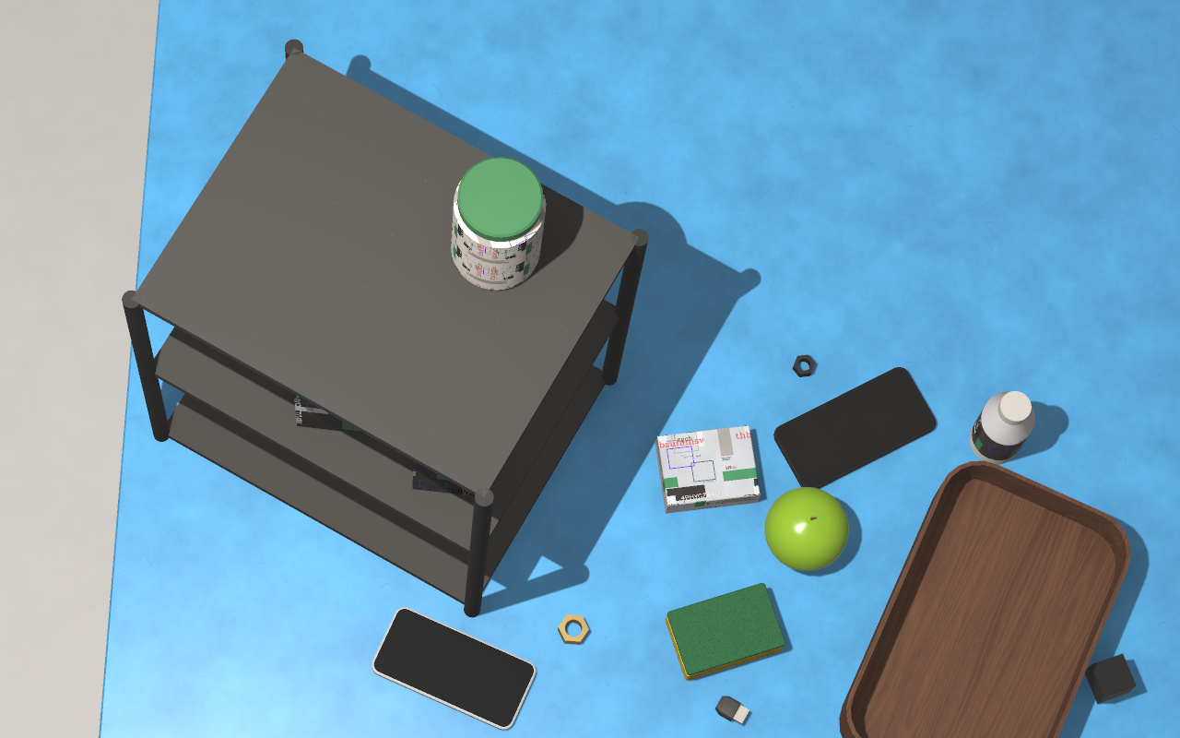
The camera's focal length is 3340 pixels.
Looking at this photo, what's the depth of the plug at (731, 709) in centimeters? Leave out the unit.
318
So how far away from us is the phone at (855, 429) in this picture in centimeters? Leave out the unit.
328
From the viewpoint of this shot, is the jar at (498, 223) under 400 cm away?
yep
